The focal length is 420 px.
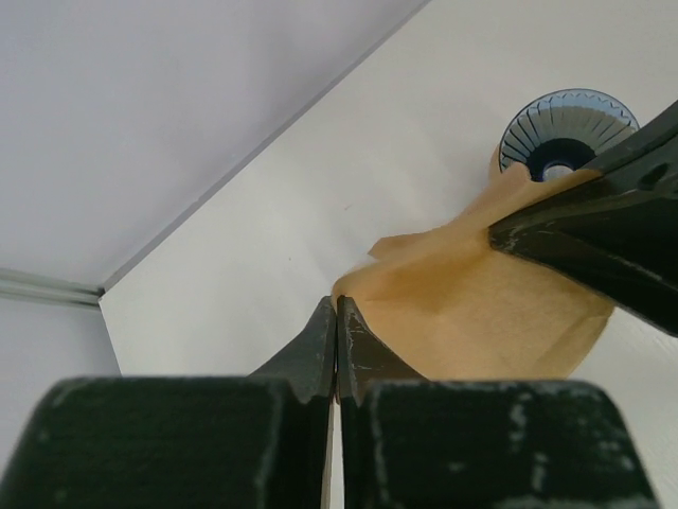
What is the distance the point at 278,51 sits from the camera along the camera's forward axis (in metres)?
0.55

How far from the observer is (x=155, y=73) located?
0.49m

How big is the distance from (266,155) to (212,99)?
0.12 metres

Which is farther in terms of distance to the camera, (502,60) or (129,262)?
(129,262)

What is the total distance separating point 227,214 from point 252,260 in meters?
0.10

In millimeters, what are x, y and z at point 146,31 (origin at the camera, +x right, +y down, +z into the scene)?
(-216, -249, 451)

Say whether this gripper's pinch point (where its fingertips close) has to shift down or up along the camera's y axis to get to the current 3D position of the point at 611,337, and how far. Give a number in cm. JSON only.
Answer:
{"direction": "down", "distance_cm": 6.1}

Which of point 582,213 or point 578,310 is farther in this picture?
point 578,310

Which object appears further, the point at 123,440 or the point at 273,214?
the point at 273,214

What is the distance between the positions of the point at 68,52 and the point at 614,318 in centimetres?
62.3

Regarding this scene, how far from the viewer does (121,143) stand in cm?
54.4

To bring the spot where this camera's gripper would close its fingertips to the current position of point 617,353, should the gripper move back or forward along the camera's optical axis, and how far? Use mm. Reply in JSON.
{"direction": "forward", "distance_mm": 249}

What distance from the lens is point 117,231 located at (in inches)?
26.03

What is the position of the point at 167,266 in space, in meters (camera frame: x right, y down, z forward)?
(-0.284, 0.014, 0.669)

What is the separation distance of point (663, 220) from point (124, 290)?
2.438ft

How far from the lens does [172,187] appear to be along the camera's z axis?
64.7 cm

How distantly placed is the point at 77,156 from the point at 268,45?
0.936 ft

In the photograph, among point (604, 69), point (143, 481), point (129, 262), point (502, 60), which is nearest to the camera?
point (143, 481)

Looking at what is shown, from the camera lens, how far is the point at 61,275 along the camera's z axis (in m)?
0.68

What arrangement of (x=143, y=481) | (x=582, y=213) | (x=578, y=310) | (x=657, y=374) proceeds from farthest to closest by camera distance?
(x=657, y=374) > (x=578, y=310) > (x=582, y=213) > (x=143, y=481)

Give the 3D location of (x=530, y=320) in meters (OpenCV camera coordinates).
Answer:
(0.076, 0.026, 0.168)

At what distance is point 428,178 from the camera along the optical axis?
523 mm

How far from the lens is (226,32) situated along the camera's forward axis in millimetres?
496

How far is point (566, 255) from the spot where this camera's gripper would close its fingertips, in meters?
0.09

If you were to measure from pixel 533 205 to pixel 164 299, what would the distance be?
0.62m

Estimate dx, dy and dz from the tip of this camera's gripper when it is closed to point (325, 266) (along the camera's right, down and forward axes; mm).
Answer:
(-21, -6, 402)

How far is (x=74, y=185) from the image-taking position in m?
0.56
